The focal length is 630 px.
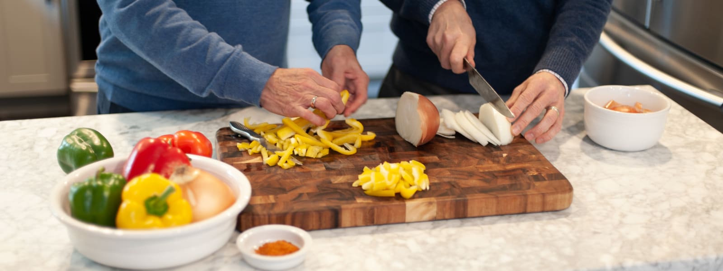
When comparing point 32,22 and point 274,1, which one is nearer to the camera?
point 274,1

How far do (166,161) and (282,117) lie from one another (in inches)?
26.0

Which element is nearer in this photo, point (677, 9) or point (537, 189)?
point (537, 189)

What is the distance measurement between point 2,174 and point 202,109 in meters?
0.53

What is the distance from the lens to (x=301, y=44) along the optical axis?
3.66 m

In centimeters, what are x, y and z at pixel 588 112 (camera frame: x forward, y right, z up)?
(142, 51, 5)

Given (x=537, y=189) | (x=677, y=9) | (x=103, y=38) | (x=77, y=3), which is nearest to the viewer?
(x=537, y=189)

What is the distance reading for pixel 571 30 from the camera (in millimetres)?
1562

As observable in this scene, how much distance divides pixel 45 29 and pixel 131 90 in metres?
1.99

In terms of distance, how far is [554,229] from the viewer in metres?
1.06

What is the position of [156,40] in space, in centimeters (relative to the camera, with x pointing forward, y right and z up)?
(131, -42, 20)

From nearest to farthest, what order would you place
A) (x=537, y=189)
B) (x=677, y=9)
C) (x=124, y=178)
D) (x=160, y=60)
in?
1. (x=124, y=178)
2. (x=537, y=189)
3. (x=160, y=60)
4. (x=677, y=9)

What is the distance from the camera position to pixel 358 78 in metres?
1.55

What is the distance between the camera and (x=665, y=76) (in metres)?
2.05

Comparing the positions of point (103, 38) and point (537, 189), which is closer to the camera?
point (537, 189)

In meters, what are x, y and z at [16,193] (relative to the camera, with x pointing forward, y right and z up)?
(1.15, -0.63, -0.10)

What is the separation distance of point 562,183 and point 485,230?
7.5 inches

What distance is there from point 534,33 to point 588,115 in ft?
1.32

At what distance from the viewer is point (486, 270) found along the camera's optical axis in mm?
939

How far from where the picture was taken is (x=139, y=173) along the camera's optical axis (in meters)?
0.95

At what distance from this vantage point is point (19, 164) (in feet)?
4.17

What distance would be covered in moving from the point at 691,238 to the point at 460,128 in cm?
50

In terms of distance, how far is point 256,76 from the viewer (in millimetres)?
1305
